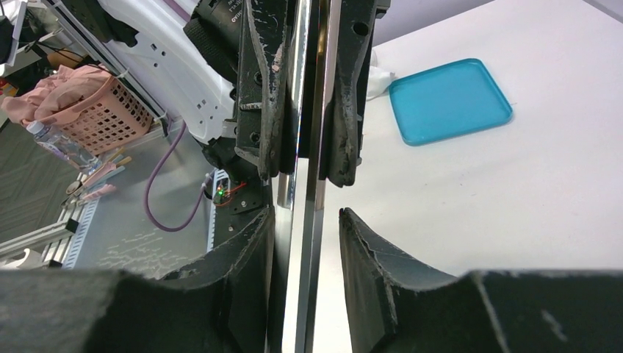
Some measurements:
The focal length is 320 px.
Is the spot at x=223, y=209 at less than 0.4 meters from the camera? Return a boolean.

False

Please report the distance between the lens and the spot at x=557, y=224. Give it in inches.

~16.3 inches

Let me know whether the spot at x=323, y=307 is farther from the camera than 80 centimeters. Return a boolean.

False

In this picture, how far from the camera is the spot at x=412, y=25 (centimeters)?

~79.0 centimeters

